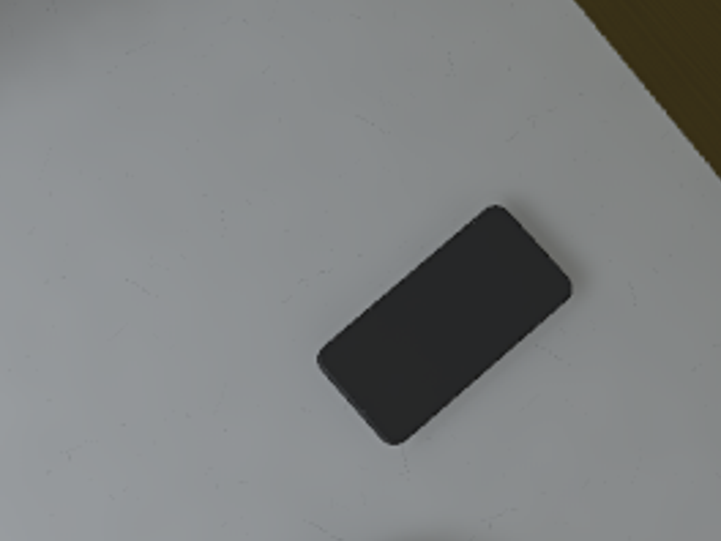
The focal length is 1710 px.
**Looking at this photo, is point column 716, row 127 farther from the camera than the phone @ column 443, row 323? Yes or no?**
Yes.

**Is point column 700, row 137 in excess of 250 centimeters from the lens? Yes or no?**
No.

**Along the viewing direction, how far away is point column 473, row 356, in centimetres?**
102.3 centimeters.

